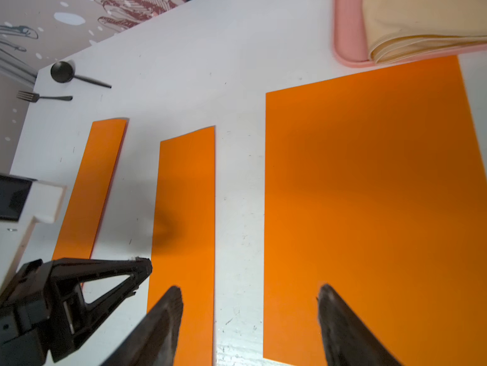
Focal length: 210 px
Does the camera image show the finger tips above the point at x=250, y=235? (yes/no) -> no
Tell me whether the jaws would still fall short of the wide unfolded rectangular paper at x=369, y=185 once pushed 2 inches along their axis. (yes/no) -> yes
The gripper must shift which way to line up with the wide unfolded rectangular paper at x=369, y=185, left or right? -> right
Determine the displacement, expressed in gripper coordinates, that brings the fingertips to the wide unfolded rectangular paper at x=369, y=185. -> right: 5.0 inches; down: 0.9 inches; forward: 5.3 inches
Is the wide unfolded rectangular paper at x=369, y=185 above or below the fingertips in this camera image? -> above
